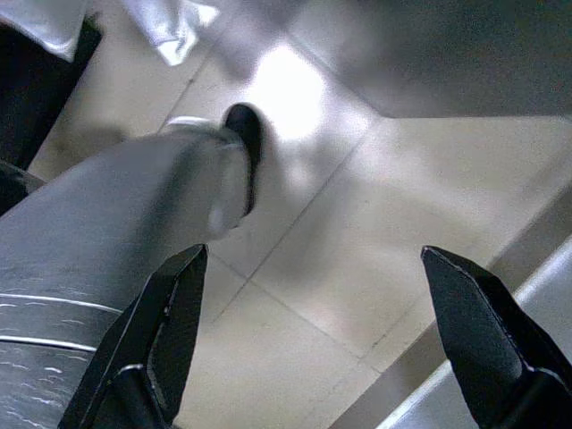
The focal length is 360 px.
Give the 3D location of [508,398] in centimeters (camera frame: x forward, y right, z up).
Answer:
(7.1, 4.4, -3.7)

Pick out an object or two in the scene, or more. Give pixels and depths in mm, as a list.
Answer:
- tiled floor [357,224]: 667 mm

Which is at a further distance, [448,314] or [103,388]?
[448,314]

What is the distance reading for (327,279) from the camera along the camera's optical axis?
701 mm

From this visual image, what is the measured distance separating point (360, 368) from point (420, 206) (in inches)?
14.33

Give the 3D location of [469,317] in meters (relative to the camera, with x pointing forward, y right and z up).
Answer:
(0.087, 0.044, -0.026)

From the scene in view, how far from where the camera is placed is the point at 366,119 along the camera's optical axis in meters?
0.624

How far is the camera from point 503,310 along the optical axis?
7.8cm

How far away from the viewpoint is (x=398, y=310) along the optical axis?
71.1 centimetres

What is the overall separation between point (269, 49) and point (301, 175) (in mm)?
215

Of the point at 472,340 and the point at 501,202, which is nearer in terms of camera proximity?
the point at 472,340

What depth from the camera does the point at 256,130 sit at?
0.622 metres

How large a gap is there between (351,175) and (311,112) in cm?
13.1

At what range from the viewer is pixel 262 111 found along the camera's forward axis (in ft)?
2.015

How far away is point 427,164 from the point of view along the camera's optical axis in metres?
0.644

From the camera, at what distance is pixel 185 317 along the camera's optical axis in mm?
88

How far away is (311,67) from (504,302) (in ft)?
1.907
